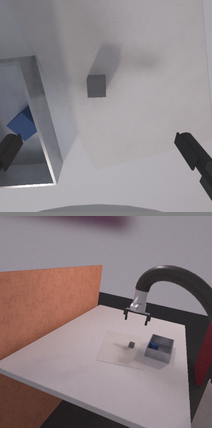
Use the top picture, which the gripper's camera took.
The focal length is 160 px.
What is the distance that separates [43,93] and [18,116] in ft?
0.182

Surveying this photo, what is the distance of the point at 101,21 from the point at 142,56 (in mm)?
78

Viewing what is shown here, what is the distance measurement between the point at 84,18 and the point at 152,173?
32.7 cm

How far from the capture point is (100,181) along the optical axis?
36.0 centimetres

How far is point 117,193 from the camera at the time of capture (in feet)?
1.238

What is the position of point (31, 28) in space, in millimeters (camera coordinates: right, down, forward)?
(-107, -110, 221)

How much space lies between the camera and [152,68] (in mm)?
253

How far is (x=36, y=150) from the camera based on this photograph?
12.34 inches

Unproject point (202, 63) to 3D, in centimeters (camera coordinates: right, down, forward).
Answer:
(14.7, -6.5, 25.2)

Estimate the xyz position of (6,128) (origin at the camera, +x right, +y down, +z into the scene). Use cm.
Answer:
(-18.6, 4.3, 28.9)

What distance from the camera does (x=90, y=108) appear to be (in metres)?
0.279

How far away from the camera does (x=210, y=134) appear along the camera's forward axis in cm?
31.0

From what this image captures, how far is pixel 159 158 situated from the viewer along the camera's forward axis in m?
0.335

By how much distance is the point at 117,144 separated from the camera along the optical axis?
31.4 centimetres

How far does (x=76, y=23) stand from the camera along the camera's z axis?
0.726 feet
